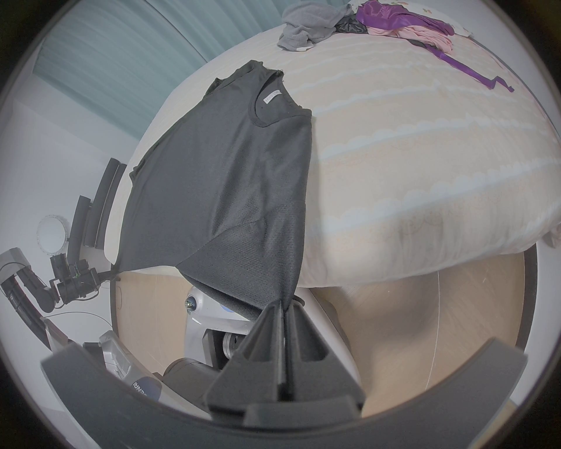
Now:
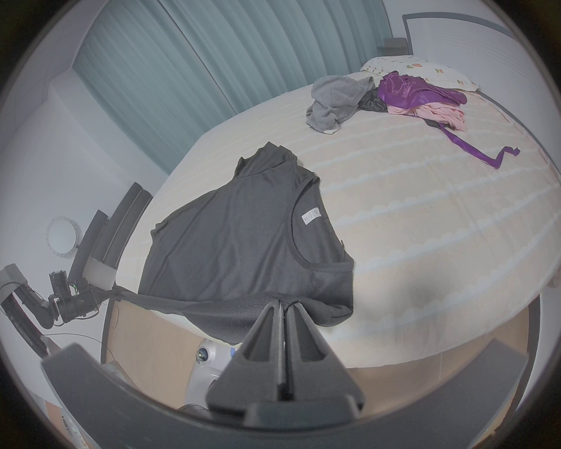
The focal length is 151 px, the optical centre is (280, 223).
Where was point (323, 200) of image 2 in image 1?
[294, 98]
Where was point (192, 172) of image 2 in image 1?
[162, 122]
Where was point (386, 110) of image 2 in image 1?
[366, 32]
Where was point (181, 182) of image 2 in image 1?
[152, 136]
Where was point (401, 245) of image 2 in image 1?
[389, 125]
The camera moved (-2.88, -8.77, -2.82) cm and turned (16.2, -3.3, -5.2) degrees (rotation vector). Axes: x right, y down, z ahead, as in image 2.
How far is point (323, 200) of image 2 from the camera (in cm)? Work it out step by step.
Same point in image 1: (294, 98)
Lens distortion: too large to triangulate
Depth ≈ 26.5 cm
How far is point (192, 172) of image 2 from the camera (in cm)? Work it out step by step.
Same point in image 1: (162, 122)
Lens distortion: too large to triangulate
Depth ≈ 68.8 cm
